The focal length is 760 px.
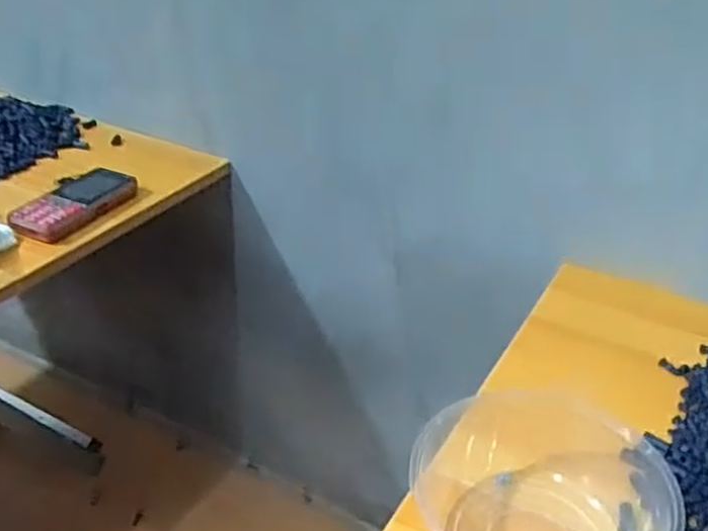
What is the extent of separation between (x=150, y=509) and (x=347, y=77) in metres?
0.665

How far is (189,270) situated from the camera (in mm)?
1076

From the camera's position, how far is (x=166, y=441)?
1156 mm

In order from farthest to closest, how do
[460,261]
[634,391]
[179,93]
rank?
[179,93] > [460,261] > [634,391]

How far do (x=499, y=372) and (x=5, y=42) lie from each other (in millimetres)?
797

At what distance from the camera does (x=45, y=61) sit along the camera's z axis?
96.8 centimetres

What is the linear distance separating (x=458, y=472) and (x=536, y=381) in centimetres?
10.5

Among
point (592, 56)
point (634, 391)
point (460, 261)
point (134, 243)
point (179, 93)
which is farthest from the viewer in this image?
point (134, 243)

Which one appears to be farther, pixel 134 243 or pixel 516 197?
pixel 134 243

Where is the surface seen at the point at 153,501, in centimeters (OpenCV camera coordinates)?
(-28.0, 33.0, 106.2)

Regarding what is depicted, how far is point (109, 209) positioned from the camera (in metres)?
0.758

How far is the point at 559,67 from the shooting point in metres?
0.665

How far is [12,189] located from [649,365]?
64.5cm

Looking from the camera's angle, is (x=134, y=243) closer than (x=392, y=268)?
No

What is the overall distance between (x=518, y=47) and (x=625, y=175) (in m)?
0.147

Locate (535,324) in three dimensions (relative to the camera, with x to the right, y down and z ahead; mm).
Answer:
(145, 47, 608)

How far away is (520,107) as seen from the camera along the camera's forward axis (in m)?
0.685

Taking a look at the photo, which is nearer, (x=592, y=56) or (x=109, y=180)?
(x=592, y=56)

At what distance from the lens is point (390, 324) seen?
0.853 meters

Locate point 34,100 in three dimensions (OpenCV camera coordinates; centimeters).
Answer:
(-41.4, -21.4, 99.3)

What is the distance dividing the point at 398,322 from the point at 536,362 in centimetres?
29.0

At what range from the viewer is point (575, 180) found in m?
0.684

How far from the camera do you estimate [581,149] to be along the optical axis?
2.217 feet
